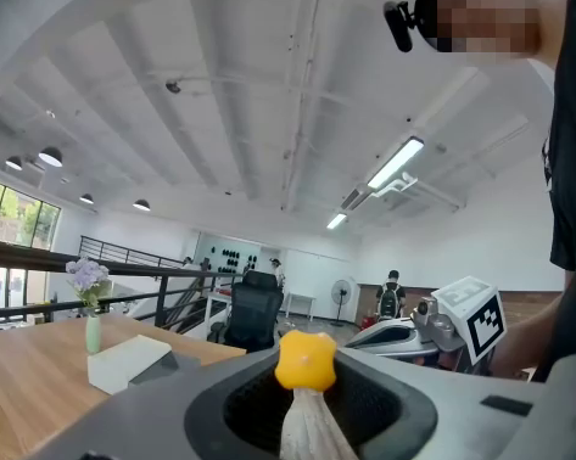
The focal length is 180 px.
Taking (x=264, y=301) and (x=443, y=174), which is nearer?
(x=264, y=301)

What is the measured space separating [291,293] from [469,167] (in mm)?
5363

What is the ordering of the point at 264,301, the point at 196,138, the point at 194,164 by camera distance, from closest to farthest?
the point at 264,301
the point at 196,138
the point at 194,164

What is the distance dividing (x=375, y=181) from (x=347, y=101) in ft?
4.161

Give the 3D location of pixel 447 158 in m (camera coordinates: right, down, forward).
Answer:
(2.385, -1.202, 2.211)

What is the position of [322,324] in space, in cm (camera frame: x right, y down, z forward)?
(95.9, 272.4, 481.5)

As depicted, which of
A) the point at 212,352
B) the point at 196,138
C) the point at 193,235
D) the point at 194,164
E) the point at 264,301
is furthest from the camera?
the point at 193,235

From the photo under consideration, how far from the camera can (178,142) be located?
12.707ft

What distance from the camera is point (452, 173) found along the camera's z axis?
7.839 feet

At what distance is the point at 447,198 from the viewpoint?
2394mm

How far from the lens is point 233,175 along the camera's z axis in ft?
17.093

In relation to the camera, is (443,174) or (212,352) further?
(443,174)

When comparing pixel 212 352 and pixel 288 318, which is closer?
pixel 212 352

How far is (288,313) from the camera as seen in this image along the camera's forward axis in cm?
535.2

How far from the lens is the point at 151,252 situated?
18.226 feet

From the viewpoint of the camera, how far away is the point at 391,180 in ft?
8.993

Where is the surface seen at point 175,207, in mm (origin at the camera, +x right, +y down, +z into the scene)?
(-3801, -847, 5949)

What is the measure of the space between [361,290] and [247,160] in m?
5.027

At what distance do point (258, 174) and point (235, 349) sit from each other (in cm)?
462.4

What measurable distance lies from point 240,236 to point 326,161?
3619 mm

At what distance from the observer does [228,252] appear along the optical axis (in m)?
6.003

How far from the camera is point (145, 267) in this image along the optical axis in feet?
4.020

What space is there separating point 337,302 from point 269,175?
4.326m
